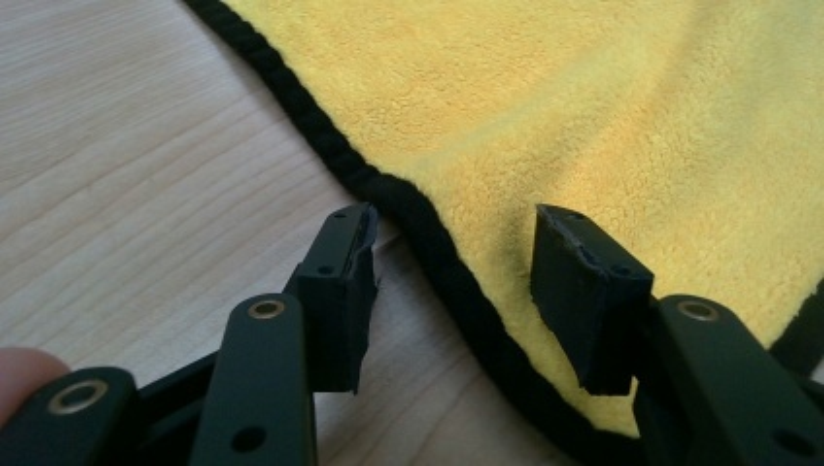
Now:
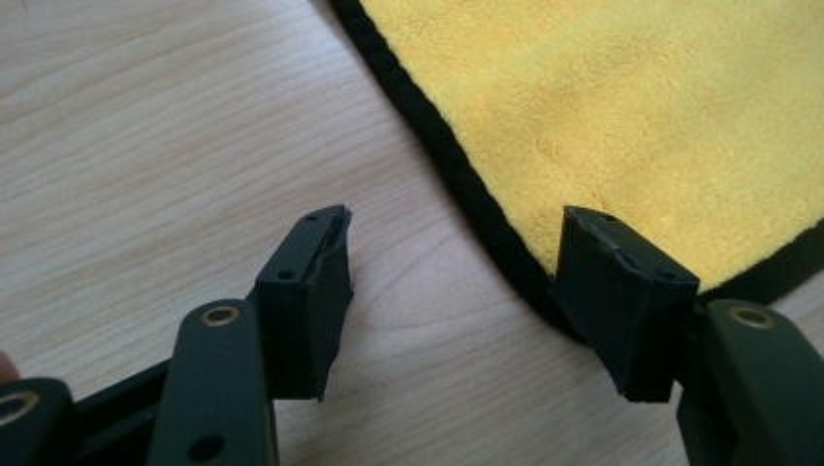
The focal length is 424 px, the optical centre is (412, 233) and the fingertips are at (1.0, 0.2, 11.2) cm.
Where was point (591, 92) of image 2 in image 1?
[577, 165]
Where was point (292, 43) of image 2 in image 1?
[240, 152]
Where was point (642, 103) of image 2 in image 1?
[619, 172]
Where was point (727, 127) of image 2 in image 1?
[709, 186]
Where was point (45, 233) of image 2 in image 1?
out of view
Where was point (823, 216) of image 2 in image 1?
[820, 278]
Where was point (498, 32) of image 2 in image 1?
[471, 108]
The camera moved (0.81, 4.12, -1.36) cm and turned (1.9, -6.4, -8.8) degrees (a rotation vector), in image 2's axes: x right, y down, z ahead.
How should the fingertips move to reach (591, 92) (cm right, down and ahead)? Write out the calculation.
In image 1: (577, 165)
Lens distortion: small
With the camera's turn undone = (577, 165) rotated by (-1.9, 6.4, 8.8) degrees = (641, 207)
Parallax in y = 207 - 92 = 115 px
Pixels from centre = 207 - 233 = -26 px
Depth = (focal length * move down - pixels from centre * move ahead) / parallax = (424 * 4.12 - (-26) * (-1.36)) / 115 = (1746.88 - 35.36) / 115 = 1711.52 / 115 = 14.9 cm
Right of the camera = (x - centre x) * depth / focal length = (591 - 412) * 14.9 / 424 = 6.3 cm
Down from the camera = (y - centre y) * depth / focal length = (92 - 233) * 14.9 / 424 = -5.0 cm
From the fingertips = (right, down, depth) - fingertips = (6.3, -5.0, 14.9) - (1.0, 0.2, 11.2) = (5.3, -5.2, 3.7) cm
Is that point where the fingertips would close? no
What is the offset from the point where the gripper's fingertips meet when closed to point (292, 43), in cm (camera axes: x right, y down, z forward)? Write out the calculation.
In image 1: (240, 152)
Lens distortion: small
With the camera's turn undone = (240, 152) rotated by (-1.9, 6.4, 8.8) degrees = (306, 148)
Parallax in y = 148 - 43 = 105 px
Pixels from centre = 148 - 233 = -85 px
Depth = (focal length * move down - pixels from centre * move ahead) / parallax = (424 * 4.12 - (-85) * (-1.36)) / 105 = (1746.88 - 115.6) / 105 = 1631.28 / 105 = 15.5 cm
Right of the camera = (x - centre x) * depth / focal length = (292 - 412) * 15.5 / 424 = -4.4 cm
Down from the camera = (y - centre y) * depth / focal length = (43 - 233) * 15.5 / 424 = -6.9 cm
From the fingertips = (right, down, depth) - fingertips = (-4.4, -6.9, 15.5) - (1.0, 0.2, 11.2) = (-5.4, -7.1, 4.3) cm
Is that point where the fingertips would close? no
